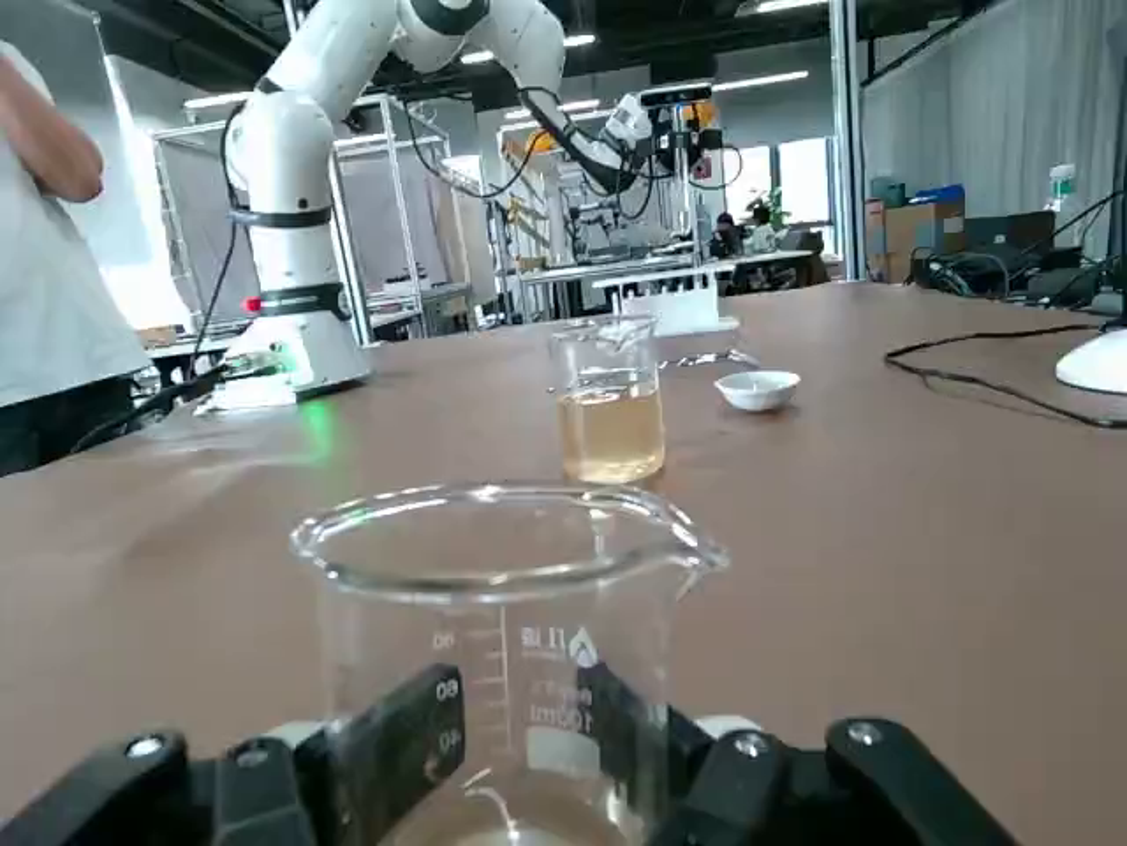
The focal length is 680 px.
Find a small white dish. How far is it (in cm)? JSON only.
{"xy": [752, 388], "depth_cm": 58.2}
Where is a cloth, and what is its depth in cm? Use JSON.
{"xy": [64, 333], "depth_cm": 109.8}
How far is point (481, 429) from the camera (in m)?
0.64
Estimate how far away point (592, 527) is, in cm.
15.5
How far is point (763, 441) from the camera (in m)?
0.49
